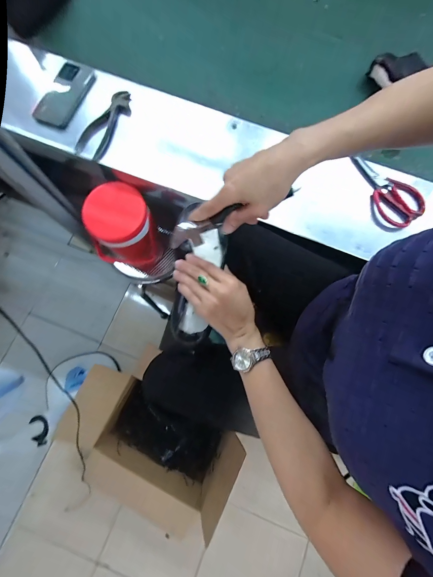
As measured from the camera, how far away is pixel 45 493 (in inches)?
41.27

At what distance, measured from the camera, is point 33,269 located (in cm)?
130.3

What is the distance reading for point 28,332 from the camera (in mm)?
1171

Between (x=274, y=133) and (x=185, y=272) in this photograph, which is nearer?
(x=185, y=272)

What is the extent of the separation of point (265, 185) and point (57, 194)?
0.517m

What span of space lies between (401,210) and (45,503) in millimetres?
1638

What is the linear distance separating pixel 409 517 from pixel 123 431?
1139mm

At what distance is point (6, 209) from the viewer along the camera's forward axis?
130.6cm

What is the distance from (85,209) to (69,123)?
206 millimetres

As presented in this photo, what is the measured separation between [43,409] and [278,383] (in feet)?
3.013

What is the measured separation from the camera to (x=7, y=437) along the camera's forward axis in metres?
0.695

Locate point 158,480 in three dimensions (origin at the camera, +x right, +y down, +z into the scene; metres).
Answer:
(-0.221, 0.729, 0.937)

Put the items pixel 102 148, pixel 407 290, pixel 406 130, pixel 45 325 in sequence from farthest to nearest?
pixel 45 325, pixel 102 148, pixel 406 130, pixel 407 290

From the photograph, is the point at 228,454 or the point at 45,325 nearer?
the point at 228,454

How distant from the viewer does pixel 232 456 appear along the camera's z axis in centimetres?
102.6

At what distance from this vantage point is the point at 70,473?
1116 mm

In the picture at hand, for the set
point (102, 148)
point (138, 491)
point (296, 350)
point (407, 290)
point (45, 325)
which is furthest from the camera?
point (45, 325)

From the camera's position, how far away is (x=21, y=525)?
1019 millimetres

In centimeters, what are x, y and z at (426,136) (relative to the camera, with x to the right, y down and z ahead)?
(23.4, -17.0, 27.4)

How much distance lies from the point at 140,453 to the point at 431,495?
1.170 m

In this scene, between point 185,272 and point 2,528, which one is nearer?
point 185,272

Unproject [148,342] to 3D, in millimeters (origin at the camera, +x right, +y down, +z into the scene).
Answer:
(-345, 273, 1250)

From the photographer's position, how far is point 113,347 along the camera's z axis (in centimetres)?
121.6
